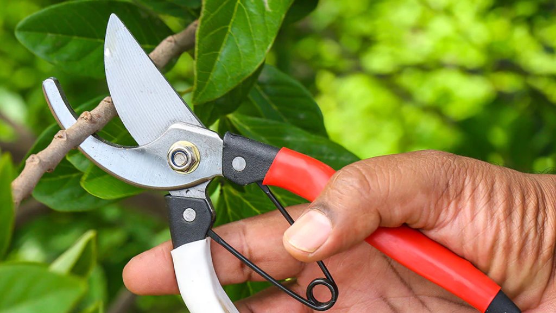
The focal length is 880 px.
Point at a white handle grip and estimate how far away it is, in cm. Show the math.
Position in the image: (200, 279)
Edge pixels: (183, 244), (215, 312)
Size in the image = √((215 − 183)² + (312 − 244)²) = 75 px
Real size ≈ 3.5 cm
Distance from the camera = focal length × real size / size in the image = 880 × 3.5 / 75 = 41.1 cm
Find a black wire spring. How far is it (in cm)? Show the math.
Position in the image: (276, 282)
Edge pixels: (210, 229), (331, 307)
Size in the image = √((331 − 210)² + (307 − 229)²) = 144 px
Real size ≈ 6.8 cm
Distance from the camera = focal length × real size / size in the image = 880 × 6.8 / 144 = 41.6 cm
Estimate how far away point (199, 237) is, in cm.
40.6
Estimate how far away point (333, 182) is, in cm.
38.8
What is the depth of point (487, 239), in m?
0.429
